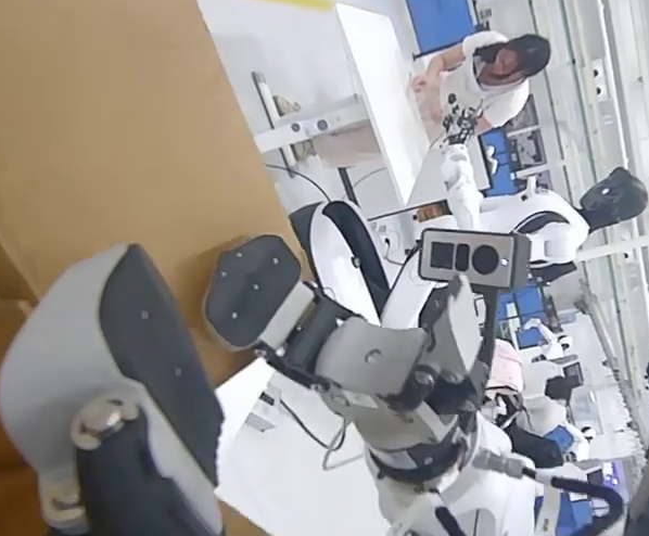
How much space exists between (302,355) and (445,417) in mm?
78

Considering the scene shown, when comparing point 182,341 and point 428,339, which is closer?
point 182,341

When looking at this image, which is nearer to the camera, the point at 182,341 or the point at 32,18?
the point at 182,341

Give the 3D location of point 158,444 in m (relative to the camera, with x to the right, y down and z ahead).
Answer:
(-0.024, 0.026, 0.082)

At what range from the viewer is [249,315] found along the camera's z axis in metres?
0.262

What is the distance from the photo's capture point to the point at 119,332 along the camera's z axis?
0.301 feet

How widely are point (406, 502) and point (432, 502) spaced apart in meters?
0.016

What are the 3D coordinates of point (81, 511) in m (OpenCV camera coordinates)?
(-0.036, 0.036, 0.084)

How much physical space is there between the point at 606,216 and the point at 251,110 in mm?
1540

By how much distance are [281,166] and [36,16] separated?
2.228 metres

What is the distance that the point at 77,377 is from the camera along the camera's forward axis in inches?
3.39

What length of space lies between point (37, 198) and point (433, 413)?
0.194m

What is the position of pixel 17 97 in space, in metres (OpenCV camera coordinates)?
(-0.119, -0.067, 0.220)

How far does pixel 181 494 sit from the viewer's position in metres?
0.078

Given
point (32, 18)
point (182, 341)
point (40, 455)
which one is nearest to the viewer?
point (40, 455)

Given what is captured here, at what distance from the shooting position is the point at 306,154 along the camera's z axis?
8.601ft

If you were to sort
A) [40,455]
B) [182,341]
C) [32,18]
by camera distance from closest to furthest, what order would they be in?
[40,455] < [182,341] < [32,18]

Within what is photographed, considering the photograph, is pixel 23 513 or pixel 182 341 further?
pixel 23 513

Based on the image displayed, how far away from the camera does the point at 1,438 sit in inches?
10.80

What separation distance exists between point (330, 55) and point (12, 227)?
11.601 ft

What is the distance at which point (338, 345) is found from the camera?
0.886 ft

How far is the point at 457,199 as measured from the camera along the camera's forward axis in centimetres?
174.0

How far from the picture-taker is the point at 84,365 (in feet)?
0.283
